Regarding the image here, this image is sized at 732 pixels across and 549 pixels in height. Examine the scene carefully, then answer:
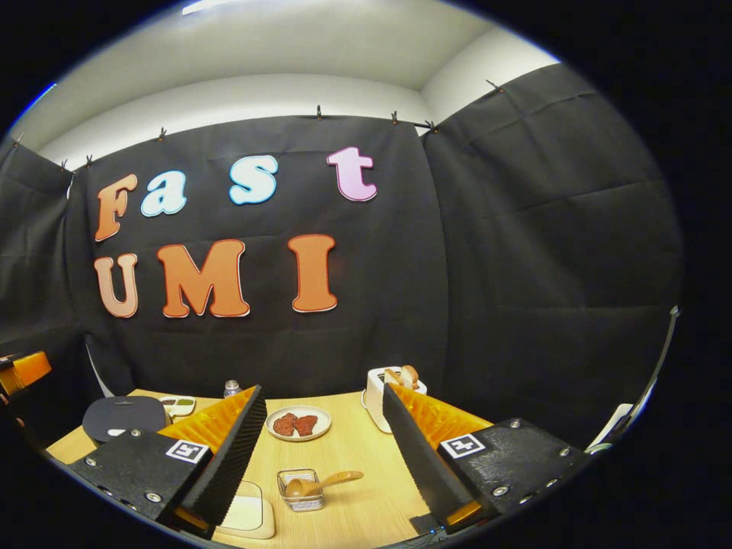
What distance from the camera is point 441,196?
3.450 feet

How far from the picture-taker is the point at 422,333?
0.940m

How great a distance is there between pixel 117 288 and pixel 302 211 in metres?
0.843

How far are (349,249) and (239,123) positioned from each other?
0.817m

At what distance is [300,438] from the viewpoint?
0.486 meters

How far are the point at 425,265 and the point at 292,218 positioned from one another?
1.839ft

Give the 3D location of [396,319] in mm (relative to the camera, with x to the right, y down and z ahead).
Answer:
(118, 193, 914)

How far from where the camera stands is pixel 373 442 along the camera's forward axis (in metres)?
0.487

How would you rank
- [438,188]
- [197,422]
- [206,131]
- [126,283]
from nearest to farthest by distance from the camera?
[197,422] → [126,283] → [206,131] → [438,188]

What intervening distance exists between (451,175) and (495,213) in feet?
1.087

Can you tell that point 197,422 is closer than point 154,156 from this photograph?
Yes

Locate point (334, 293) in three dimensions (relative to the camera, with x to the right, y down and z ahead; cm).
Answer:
(-11.1, 7.8, 86.0)

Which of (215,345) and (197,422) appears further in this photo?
(215,345)

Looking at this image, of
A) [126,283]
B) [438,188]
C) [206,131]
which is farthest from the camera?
[438,188]

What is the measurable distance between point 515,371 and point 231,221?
1.177 m

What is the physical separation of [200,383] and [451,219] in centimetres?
128.2

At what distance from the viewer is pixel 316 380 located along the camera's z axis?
810 millimetres

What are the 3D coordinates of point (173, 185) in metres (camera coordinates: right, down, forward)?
(-0.718, -0.406, 0.665)

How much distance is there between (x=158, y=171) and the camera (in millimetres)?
629

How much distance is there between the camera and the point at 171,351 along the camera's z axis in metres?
0.658

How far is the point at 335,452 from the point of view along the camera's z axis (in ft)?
1.460

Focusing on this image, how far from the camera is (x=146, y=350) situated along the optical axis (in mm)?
611

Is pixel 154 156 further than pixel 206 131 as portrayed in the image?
No
